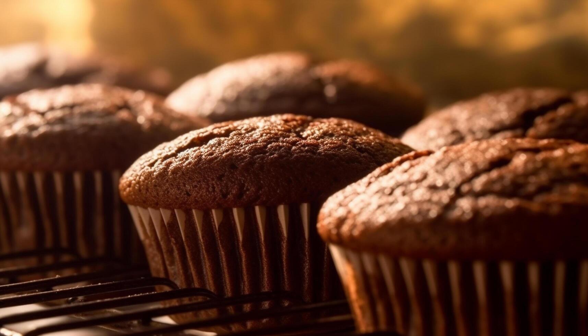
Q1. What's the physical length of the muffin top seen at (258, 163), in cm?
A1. 7.1cm

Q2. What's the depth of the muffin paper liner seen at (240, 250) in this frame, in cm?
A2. 27.4cm

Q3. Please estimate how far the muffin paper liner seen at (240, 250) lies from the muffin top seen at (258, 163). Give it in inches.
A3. 0.9in

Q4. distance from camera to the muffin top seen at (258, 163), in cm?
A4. 26.6cm

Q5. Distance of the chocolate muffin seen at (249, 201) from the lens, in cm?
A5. 26.3cm

